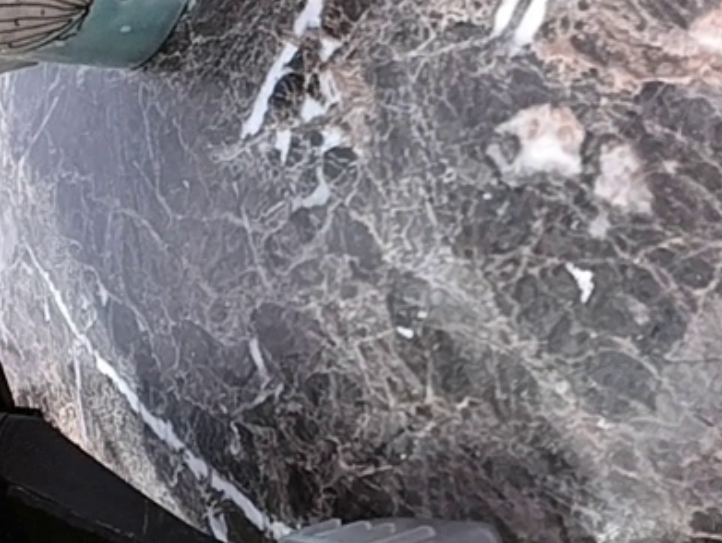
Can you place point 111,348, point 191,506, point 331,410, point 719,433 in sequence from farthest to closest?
point 111,348
point 191,506
point 331,410
point 719,433

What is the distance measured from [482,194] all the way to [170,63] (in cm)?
12.0

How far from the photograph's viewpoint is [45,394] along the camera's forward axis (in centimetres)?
26.7

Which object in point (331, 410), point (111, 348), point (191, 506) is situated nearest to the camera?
point (331, 410)

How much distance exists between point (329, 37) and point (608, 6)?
0.062 metres

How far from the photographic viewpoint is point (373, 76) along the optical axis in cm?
11.8

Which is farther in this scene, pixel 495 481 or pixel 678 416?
pixel 495 481

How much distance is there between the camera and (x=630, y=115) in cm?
8.3

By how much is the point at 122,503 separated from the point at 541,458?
81 mm

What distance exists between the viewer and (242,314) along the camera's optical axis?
0.487ft

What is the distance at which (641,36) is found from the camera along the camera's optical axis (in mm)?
81

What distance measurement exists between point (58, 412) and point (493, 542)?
0.226 m

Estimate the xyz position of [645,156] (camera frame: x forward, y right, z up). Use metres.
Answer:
(0.081, 0.039, 0.017)

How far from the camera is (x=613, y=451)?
84mm

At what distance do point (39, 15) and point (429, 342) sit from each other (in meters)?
0.134

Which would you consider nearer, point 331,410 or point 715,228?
point 715,228

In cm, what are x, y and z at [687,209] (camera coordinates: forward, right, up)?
(7.7, 4.4, 0.9)

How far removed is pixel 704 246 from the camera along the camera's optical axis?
0.075 metres

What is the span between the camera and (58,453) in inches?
4.64

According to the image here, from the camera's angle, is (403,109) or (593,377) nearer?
(593,377)

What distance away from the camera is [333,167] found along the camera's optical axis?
12.6 centimetres

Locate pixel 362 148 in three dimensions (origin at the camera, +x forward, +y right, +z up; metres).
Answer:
(0.120, 0.000, 0.024)
